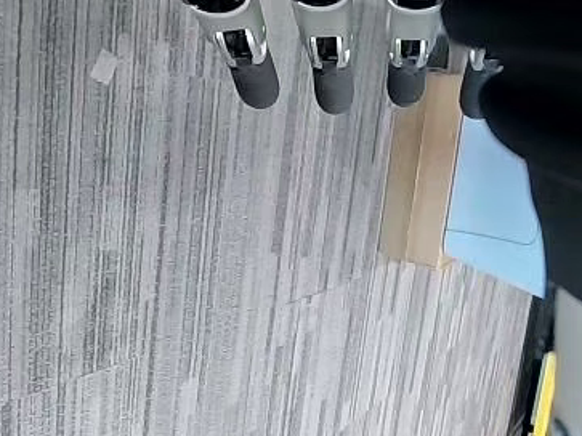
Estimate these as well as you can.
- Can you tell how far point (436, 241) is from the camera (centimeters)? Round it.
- 97 cm
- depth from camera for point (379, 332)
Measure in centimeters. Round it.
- 114 cm
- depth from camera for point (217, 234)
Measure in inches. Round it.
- 29 in
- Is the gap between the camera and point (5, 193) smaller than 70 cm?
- yes
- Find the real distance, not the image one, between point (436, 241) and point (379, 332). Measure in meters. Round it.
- 0.29 m
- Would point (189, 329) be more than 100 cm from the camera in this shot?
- no
